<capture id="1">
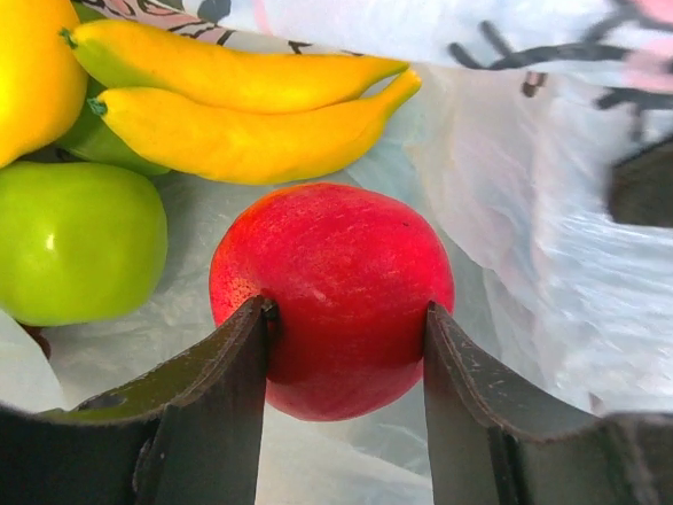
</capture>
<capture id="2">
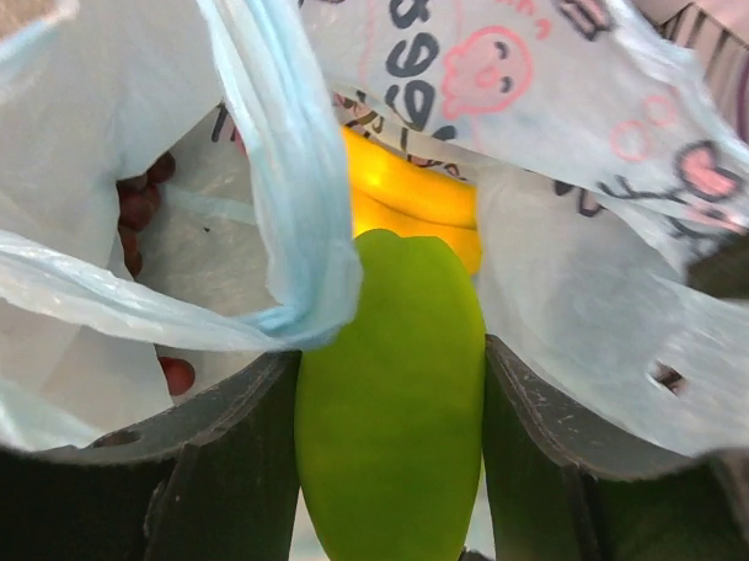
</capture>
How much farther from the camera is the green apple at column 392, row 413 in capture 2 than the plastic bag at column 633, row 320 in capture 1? 2.2 cm.
